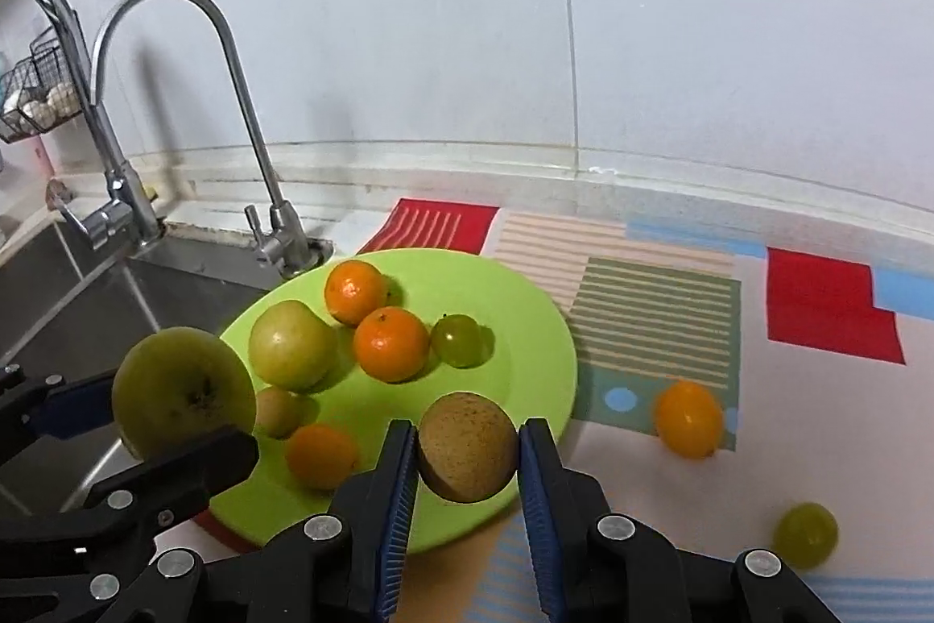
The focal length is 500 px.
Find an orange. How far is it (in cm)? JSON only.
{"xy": [390, 343], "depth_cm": 25.4}
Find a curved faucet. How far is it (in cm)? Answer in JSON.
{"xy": [287, 245], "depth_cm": 38.9}
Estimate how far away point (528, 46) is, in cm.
31.5
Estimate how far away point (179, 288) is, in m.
0.430
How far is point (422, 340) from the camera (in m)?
0.260
